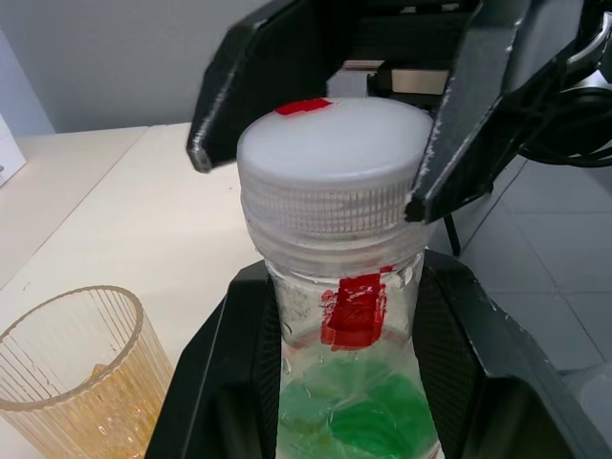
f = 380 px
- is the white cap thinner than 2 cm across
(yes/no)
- No.
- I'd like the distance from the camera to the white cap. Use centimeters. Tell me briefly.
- Depth: 5.7 cm.
